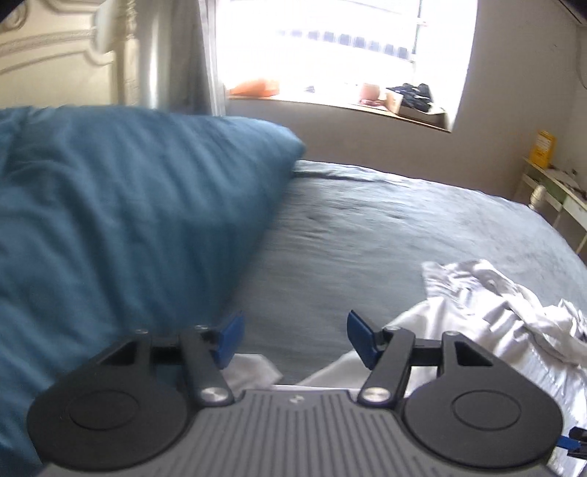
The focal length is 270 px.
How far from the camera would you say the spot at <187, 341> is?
It's roughly 8.6 cm from the lens.
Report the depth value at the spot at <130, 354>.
It's roughly 7.7 cm from the lens.
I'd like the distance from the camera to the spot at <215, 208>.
Depth: 40.3 cm.
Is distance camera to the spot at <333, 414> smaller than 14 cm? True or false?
True.
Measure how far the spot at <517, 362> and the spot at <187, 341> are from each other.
roughly 58.5 cm
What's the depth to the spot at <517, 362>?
Around 36.8 cm.
